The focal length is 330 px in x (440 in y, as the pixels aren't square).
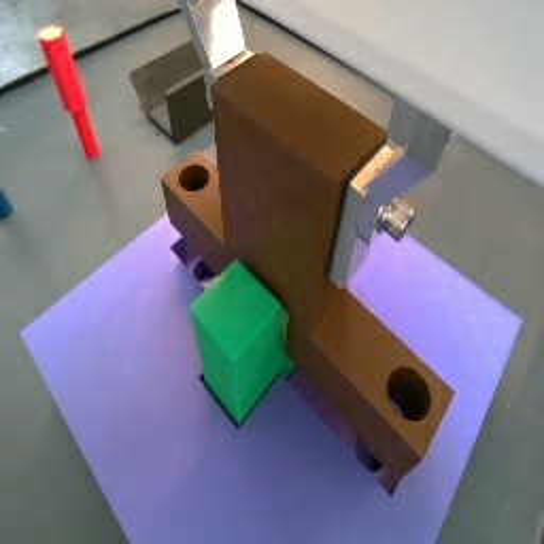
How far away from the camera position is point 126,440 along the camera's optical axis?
0.577 feet

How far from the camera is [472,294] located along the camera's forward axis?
22.7cm

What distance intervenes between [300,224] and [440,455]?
12.8cm

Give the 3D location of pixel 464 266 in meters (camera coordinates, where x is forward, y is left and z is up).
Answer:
(0.307, -0.185, 0.005)

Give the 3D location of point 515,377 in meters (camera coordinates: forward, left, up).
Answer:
(0.256, -0.194, -0.060)

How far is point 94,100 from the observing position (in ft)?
1.42

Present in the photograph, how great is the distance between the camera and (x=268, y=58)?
0.14 m

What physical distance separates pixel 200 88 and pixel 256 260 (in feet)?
0.88

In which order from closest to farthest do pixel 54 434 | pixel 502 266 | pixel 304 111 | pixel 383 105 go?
pixel 304 111 → pixel 54 434 → pixel 502 266 → pixel 383 105

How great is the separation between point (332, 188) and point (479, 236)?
11.39 inches

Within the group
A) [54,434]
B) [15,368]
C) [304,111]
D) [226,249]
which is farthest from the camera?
[15,368]

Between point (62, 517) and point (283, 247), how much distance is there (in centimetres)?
19.2

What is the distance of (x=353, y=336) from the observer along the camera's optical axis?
6.46 inches

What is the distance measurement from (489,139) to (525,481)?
0.24 meters

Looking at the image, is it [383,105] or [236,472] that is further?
[383,105]

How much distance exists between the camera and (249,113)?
0.12 metres

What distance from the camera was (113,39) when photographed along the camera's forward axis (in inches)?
20.28

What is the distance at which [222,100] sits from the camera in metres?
0.13

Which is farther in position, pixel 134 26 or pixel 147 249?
pixel 134 26

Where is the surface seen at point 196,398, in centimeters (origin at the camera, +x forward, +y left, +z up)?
(18.8, 3.9, -5.3)

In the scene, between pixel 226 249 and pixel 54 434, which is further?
pixel 54 434

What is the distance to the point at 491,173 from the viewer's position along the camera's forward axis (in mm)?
373

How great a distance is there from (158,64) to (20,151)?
17.7 centimetres
